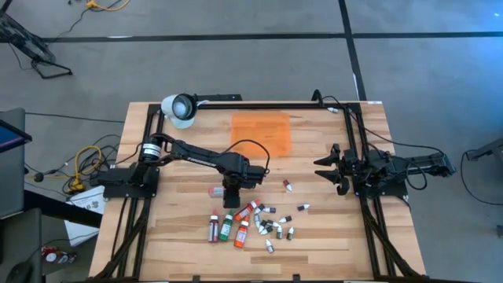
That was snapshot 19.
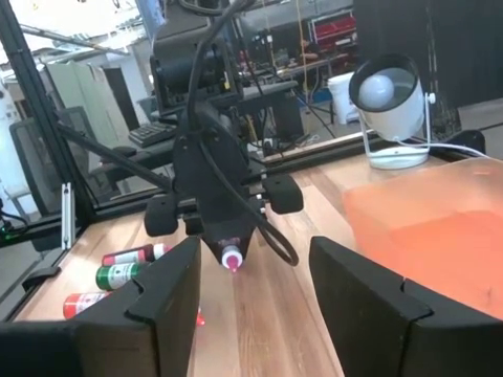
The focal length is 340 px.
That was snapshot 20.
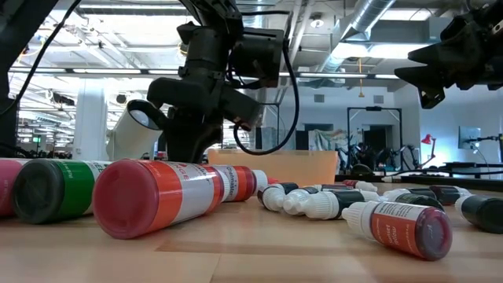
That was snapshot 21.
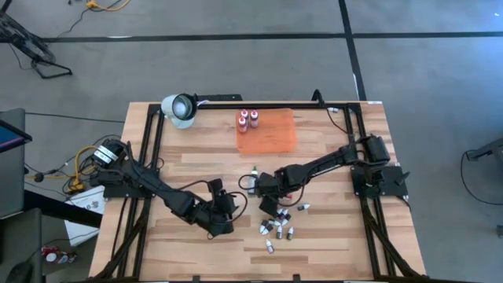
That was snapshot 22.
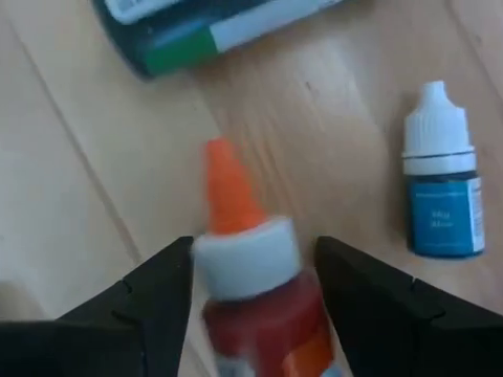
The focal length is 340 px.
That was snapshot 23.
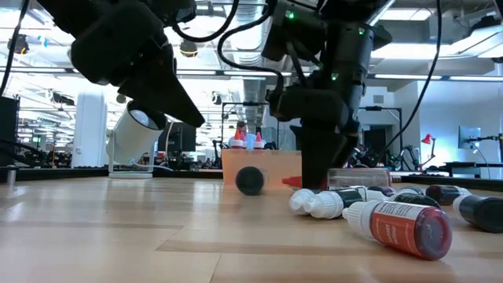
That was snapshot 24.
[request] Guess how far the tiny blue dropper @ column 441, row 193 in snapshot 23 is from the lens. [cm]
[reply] 9.3 centimeters
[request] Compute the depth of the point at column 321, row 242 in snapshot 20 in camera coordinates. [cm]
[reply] 10.1 centimeters
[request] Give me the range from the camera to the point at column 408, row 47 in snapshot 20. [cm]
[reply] 366.3 centimeters
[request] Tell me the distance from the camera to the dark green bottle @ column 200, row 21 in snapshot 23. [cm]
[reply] 8.2 centimeters
